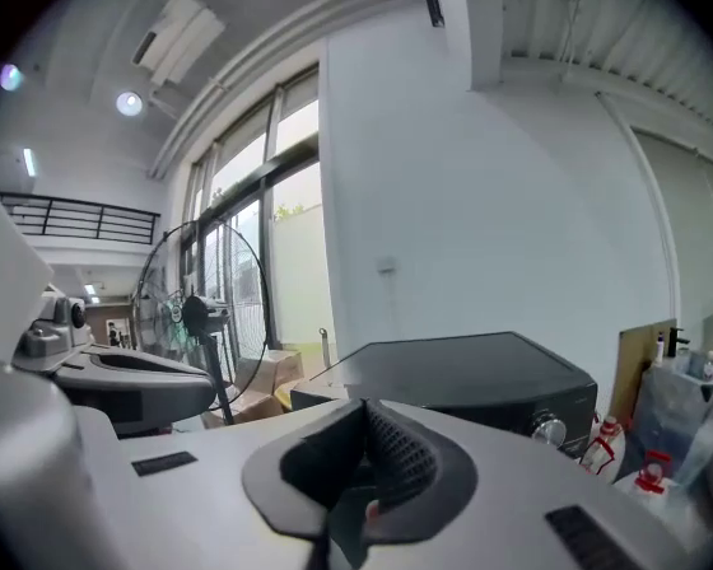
The machine @ (464, 365) and the spot at (287, 288): which one is nearer to the camera?

machine @ (464, 365)

